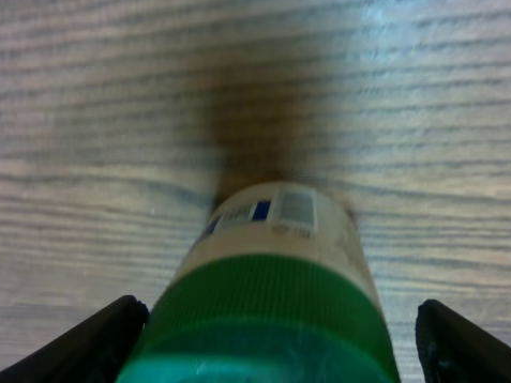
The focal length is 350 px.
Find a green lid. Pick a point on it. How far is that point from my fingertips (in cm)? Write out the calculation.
Where the fingertips would meet: at (287, 316), depth ≈ 9.5 cm
Green lid: at (261, 320), depth ≈ 6.5 cm
Ahead = object depth − fingertip depth = 6.5 − 9.5 = -3.0 cm
Right of the fingertips ≈ -0.5 cm
Down from the fingertips ≈ -1.0 cm
Straight-line distance = √(ahead² + right² + down²) = √((-3.0)² + (-0.5)² + (-1.0)²) = 3.2 cm
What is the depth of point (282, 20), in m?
0.123
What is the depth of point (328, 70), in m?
0.128
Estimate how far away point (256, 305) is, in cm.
6.8
